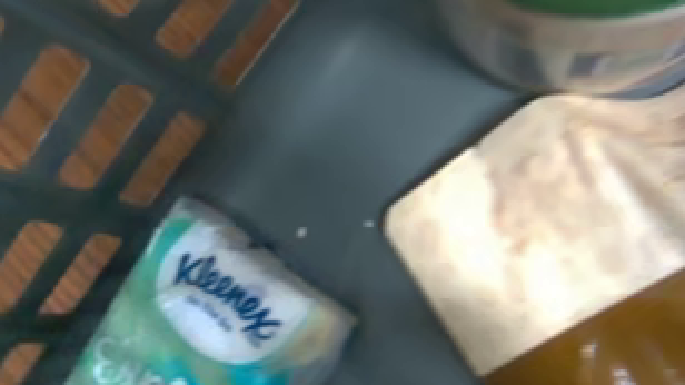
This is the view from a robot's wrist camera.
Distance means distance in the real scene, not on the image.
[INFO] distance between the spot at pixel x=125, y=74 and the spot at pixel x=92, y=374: 0.076 meters
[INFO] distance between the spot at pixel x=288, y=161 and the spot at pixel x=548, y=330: 0.074 meters
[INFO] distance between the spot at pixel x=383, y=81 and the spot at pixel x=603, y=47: 0.064 meters
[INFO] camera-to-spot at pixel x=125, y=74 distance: 0.137 meters
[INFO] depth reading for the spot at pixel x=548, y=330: 0.154 meters
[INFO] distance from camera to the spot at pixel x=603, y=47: 0.127 meters
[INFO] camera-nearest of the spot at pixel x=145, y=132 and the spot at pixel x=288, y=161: the spot at pixel x=145, y=132
